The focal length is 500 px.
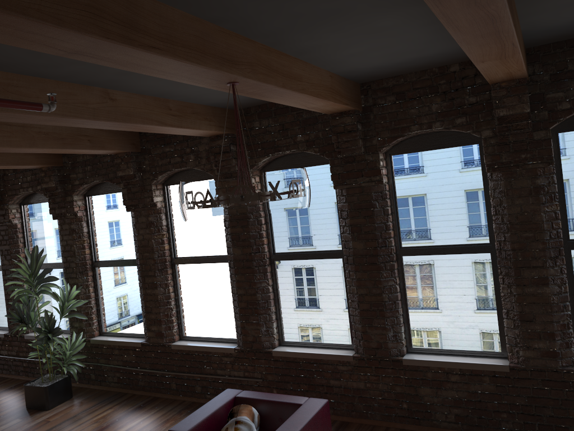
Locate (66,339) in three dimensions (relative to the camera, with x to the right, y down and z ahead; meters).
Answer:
(-3.17, 2.12, 7.15)

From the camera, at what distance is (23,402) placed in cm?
667

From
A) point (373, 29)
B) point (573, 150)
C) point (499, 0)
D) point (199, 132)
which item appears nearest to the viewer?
point (499, 0)

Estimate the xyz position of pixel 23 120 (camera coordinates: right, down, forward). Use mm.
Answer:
(-1860, -505, 3510)

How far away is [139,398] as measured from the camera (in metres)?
6.38

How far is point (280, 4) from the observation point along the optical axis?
257 centimetres

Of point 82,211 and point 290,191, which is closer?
point 290,191

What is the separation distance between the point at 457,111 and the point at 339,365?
9.15ft

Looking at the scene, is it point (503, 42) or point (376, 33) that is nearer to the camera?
point (503, 42)

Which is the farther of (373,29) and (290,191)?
(373,29)

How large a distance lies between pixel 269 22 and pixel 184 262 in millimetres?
4072

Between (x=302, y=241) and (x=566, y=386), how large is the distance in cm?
277

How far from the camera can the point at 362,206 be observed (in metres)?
4.94

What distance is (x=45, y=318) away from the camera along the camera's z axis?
6.31 m

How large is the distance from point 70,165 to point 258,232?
3.06 meters

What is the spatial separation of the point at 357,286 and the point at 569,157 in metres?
2.25

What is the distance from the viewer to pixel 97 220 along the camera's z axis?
700cm

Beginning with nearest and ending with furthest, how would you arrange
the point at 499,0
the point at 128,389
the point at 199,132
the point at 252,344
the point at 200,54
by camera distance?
1. the point at 499,0
2. the point at 200,54
3. the point at 199,132
4. the point at 252,344
5. the point at 128,389

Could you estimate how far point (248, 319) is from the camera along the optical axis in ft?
18.5

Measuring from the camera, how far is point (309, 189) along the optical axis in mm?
2970

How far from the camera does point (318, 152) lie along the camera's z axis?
16.7 ft

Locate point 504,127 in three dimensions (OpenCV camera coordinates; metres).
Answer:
(1.83, -0.54, 4.18)

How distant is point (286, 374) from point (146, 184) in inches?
112
